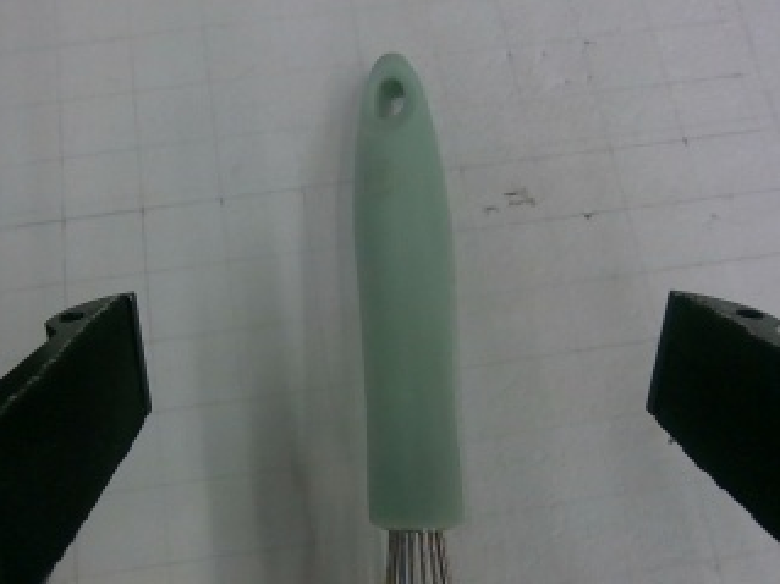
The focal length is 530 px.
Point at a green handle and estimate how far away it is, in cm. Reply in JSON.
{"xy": [407, 304], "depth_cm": 12.8}
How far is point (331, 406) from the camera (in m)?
0.146
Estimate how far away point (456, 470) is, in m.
0.121
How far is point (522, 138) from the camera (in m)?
0.162
